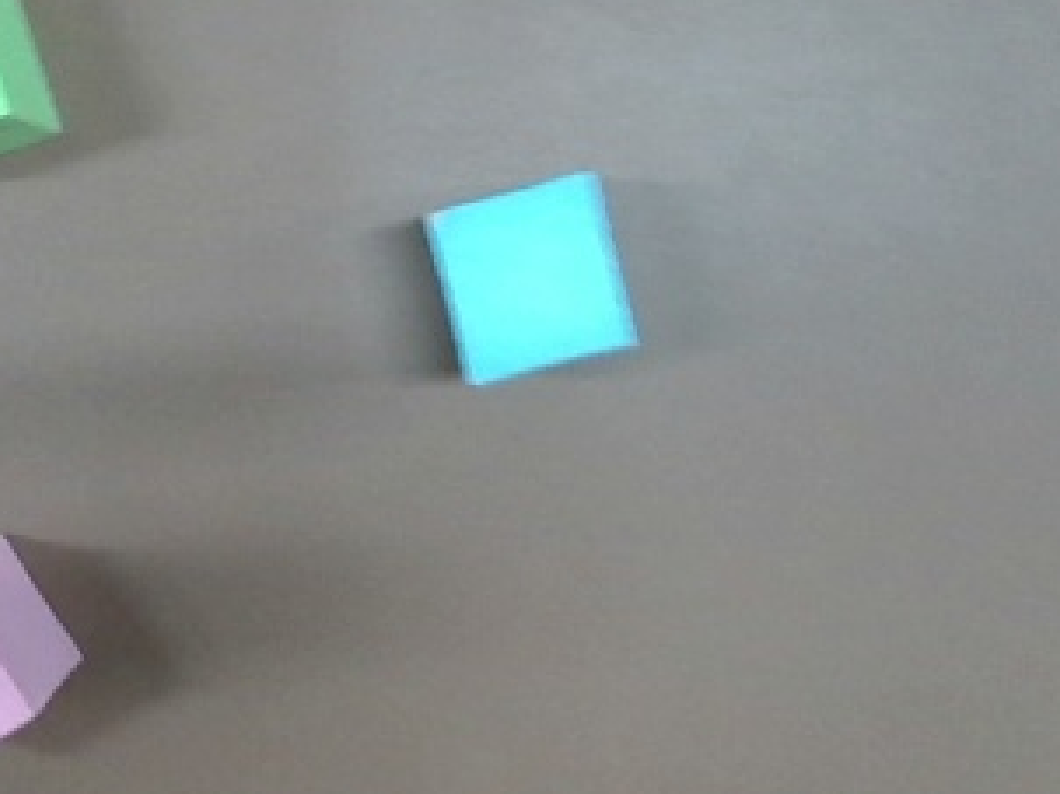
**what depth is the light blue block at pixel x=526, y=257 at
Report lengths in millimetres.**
465 mm

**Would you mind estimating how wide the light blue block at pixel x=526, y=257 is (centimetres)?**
6.0 cm

